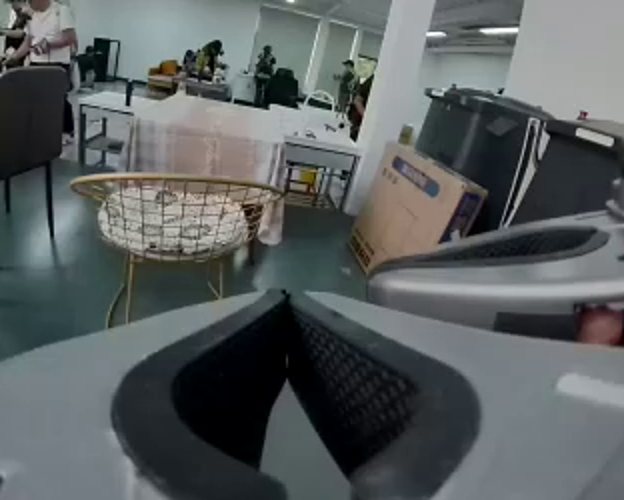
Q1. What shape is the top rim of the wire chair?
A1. A rounded, curved loop

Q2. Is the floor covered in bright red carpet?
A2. No, the floor is a dark green-grey colour.

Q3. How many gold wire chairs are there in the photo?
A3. One

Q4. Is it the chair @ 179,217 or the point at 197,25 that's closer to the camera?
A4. It's the chair @ 179,217.

